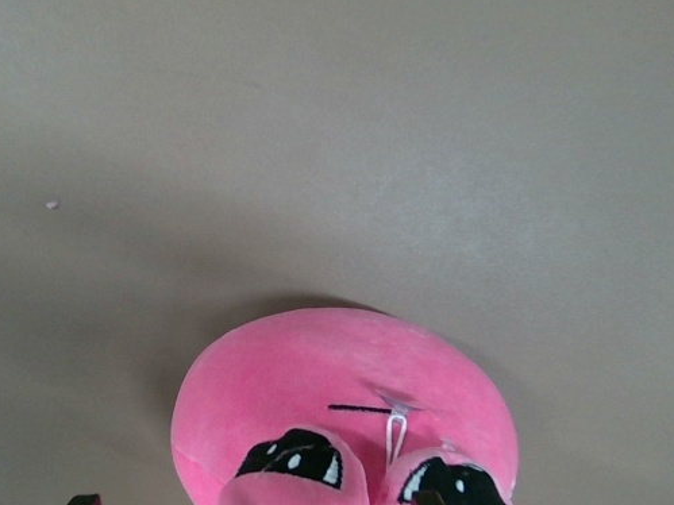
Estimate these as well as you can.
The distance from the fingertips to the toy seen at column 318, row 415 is 2.5 in.
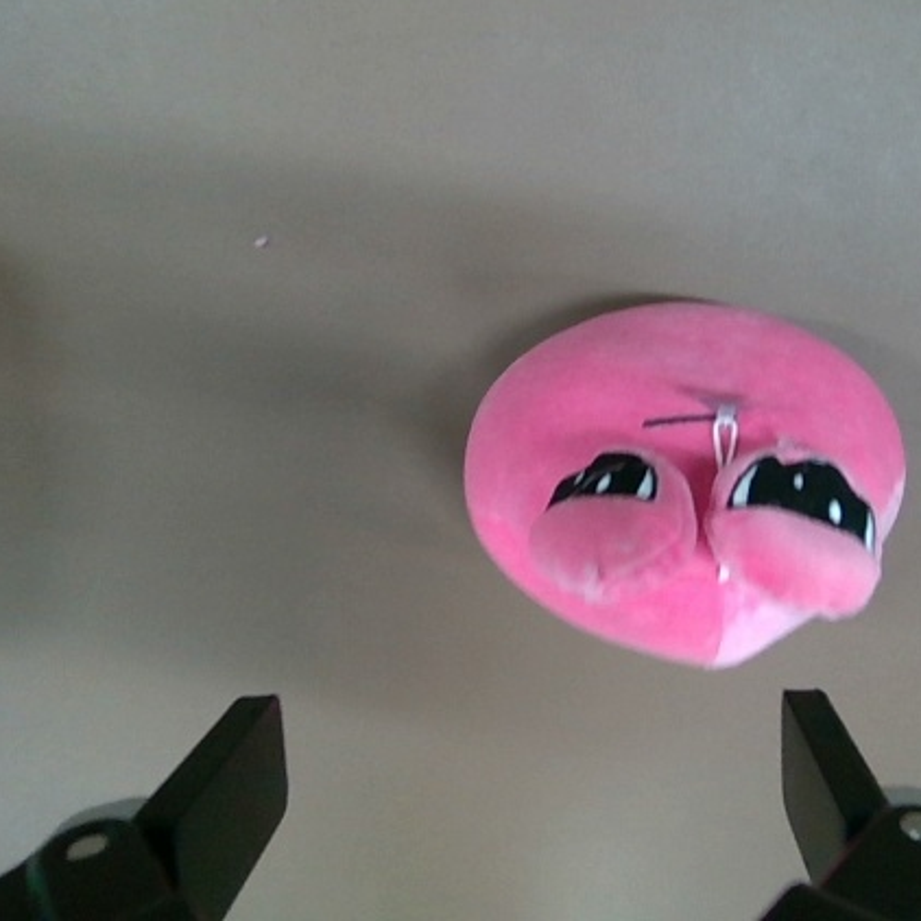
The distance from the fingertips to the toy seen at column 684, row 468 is 5.5 in.
